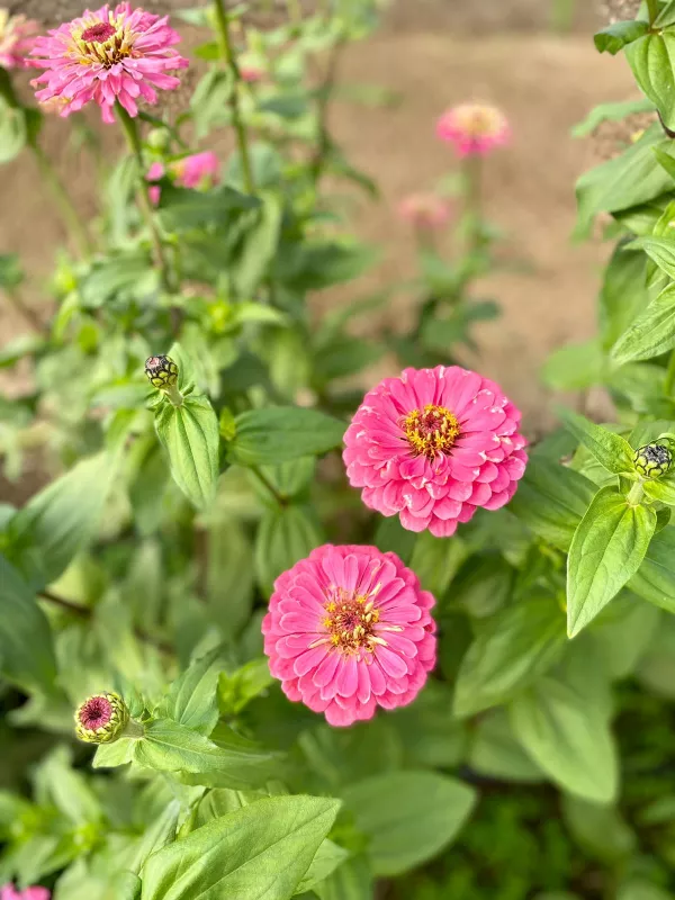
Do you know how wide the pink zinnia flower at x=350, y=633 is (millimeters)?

61

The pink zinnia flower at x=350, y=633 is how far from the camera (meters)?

0.450

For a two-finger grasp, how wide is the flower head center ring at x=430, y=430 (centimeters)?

2.0

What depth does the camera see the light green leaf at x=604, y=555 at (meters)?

0.441

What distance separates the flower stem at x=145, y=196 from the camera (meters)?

0.553

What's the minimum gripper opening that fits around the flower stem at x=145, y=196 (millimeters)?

4

